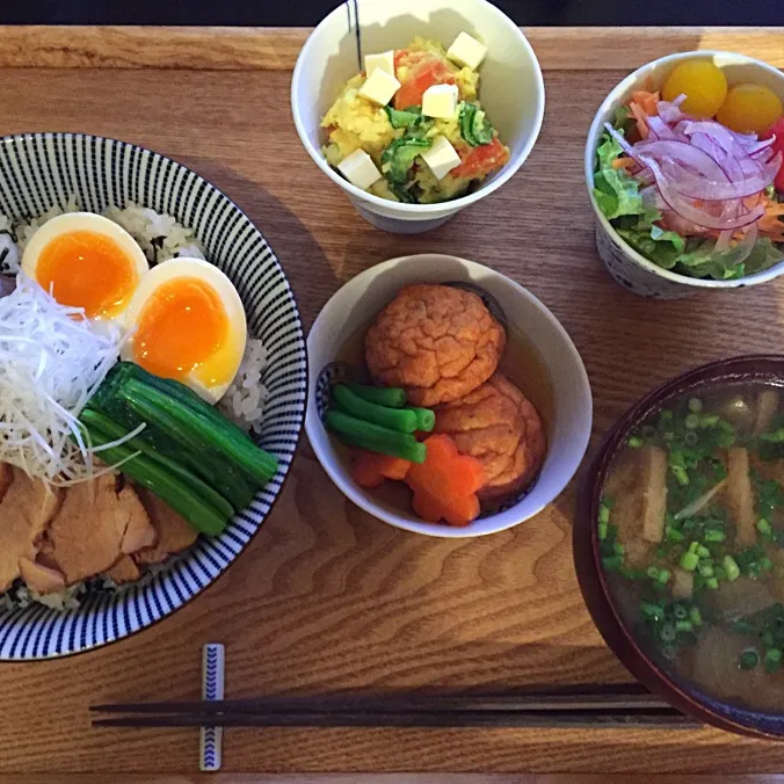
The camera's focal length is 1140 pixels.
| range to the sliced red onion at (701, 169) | 0.399 m |
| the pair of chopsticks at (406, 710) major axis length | 0.202 m |
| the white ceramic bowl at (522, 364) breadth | 0.108 m |
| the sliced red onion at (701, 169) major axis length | 0.061 m |
